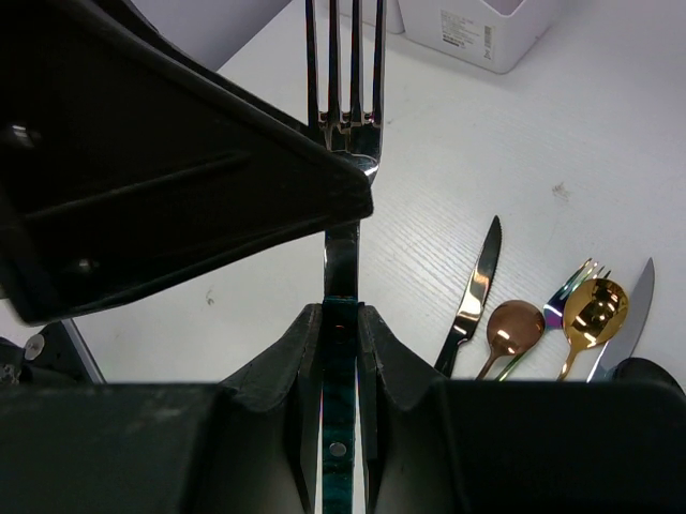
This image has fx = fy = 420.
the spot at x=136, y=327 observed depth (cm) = 45.5
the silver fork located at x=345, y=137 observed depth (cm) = 13.6
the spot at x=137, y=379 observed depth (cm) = 42.8
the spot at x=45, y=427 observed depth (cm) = 3.2
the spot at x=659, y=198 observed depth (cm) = 34.7
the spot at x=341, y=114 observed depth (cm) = 13.5
